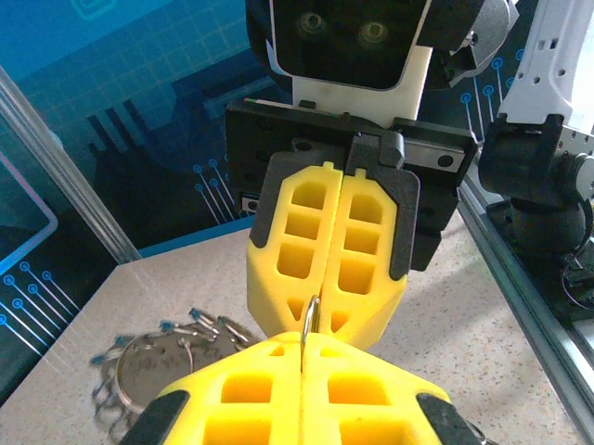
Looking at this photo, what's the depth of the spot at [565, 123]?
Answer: roughly 29.6 cm
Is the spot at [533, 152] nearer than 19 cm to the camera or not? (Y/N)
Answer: N
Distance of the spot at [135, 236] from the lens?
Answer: roughly 84.7 cm
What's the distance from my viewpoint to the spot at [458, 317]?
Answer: roughly 36.5 cm
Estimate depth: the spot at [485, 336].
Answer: roughly 33.6 cm
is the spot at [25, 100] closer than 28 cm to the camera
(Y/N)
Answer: N
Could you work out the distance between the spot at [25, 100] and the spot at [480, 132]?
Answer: roughly 84.9 cm
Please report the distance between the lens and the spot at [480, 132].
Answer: roughly 63.4 cm
